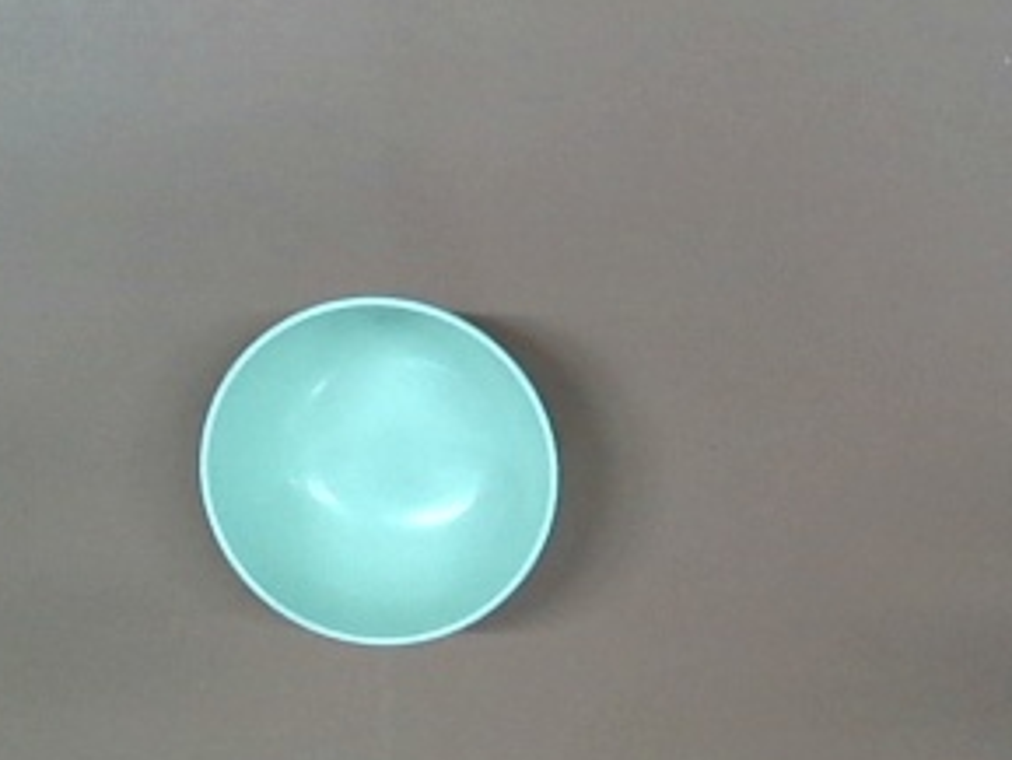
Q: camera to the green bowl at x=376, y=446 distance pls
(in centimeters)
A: 56.4 cm
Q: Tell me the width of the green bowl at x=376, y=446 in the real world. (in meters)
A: 0.137 m
